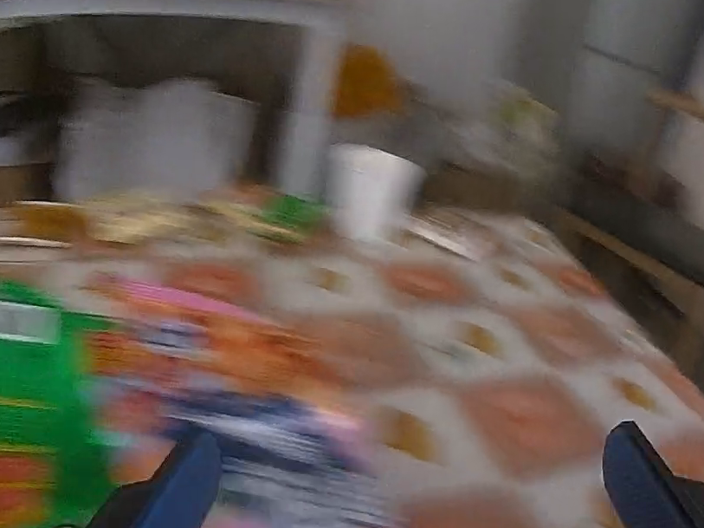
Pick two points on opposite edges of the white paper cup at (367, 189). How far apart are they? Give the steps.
Physical size: about 10.0 cm
Endpoints: (351, 238), (381, 151)
Apparent size = sqrt((381 - 351)^2 + (238 - 151)^2) = 92 px
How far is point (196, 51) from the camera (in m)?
1.62
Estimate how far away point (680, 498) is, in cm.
8.1
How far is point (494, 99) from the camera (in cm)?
217.4
